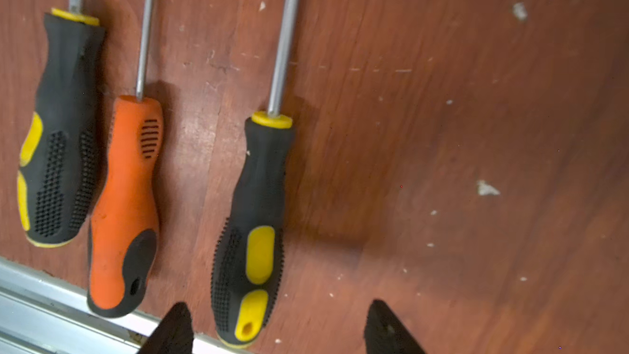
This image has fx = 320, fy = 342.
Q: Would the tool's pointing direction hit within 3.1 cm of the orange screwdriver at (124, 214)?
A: no
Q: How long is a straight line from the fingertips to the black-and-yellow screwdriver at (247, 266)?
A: The Euclidean distance from the gripper fingertips to the black-and-yellow screwdriver at (247, 266) is 2.1 cm.
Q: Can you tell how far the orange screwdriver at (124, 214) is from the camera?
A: From where the picture was taken, the orange screwdriver at (124, 214) is about 11.7 cm away.
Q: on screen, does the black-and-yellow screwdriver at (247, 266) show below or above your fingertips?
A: The black-and-yellow screwdriver at (247, 266) appears above the fingertips in the picture.
